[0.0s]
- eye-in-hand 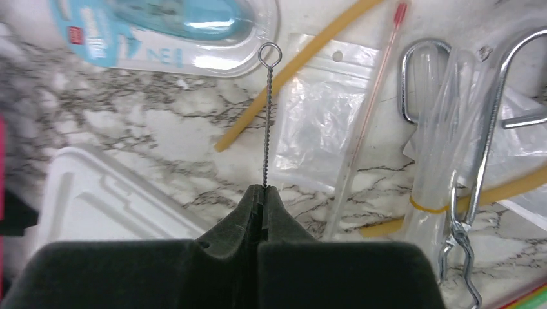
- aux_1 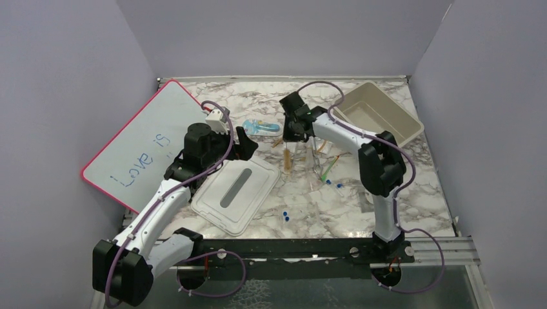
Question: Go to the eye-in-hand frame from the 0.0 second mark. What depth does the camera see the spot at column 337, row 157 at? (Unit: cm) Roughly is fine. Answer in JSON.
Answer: {"answer_cm": 19}

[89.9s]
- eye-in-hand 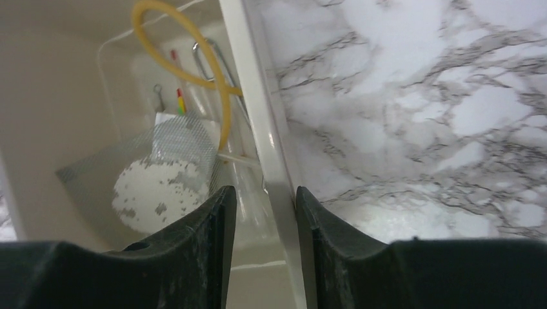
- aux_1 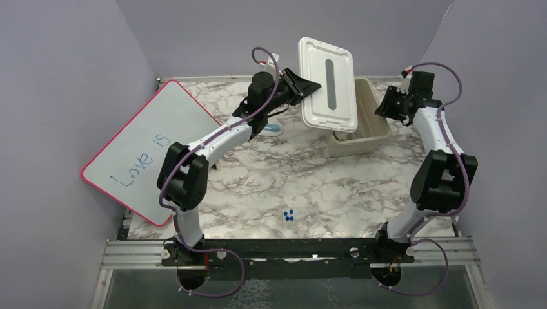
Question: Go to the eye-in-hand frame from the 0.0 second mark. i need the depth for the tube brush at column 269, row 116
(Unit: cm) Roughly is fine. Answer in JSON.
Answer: {"answer_cm": 19}

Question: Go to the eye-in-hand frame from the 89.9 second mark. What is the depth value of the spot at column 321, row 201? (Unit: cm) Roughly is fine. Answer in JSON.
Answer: {"answer_cm": 29}

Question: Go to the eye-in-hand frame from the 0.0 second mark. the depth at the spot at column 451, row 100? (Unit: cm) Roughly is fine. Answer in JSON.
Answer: {"answer_cm": 16}

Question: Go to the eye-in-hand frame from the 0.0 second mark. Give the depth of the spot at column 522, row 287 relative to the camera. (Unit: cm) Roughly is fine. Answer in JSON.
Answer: {"answer_cm": 19}

